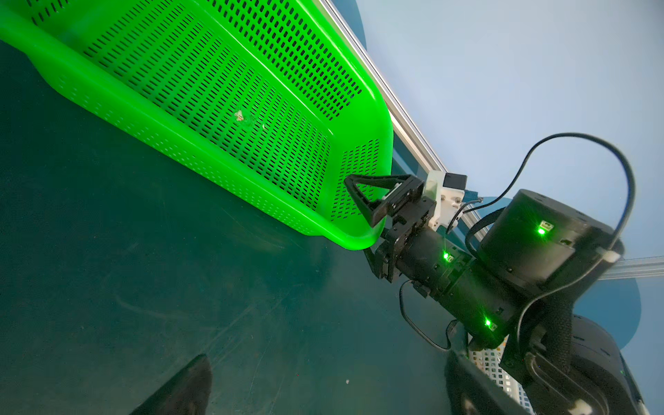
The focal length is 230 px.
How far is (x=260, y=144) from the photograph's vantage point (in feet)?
1.01

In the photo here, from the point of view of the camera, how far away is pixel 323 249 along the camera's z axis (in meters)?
0.34

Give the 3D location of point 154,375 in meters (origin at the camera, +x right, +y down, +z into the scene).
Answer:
(-0.145, 0.120, 0.193)

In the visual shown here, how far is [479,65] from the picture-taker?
39.0 cm

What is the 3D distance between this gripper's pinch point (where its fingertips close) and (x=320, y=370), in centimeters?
23.7

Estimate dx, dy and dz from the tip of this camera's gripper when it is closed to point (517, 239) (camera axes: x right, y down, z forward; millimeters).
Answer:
(136, -38, 72)

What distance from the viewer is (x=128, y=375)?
0.18 m

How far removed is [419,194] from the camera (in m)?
0.23

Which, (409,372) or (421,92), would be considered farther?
(421,92)

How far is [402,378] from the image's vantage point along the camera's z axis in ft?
1.28

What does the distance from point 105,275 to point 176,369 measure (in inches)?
3.74

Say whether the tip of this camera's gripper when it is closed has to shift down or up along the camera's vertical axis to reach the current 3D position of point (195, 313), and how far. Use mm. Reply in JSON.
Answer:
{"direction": "down", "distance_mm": 32}

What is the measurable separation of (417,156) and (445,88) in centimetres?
12.6

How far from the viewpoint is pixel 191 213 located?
237 mm

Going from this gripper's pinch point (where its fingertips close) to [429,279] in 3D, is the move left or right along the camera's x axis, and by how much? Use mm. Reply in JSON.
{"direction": "right", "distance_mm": 90}

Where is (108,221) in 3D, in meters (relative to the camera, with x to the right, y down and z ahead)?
(-0.185, 0.000, 0.195)

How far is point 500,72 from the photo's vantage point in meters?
0.39

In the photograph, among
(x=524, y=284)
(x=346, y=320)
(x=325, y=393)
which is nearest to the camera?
(x=524, y=284)

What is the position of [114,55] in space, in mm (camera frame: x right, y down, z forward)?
(-206, -149, 223)

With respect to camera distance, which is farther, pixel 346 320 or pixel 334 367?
pixel 346 320

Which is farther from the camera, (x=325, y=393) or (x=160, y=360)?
(x=325, y=393)

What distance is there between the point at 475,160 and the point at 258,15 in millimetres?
498

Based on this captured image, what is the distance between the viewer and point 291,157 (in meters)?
0.34

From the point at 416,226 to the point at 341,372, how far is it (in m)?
0.22

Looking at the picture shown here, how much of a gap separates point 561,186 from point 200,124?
0.72 m

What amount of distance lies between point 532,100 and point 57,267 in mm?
650

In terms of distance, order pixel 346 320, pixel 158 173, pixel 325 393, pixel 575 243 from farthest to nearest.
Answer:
pixel 346 320, pixel 325 393, pixel 158 173, pixel 575 243
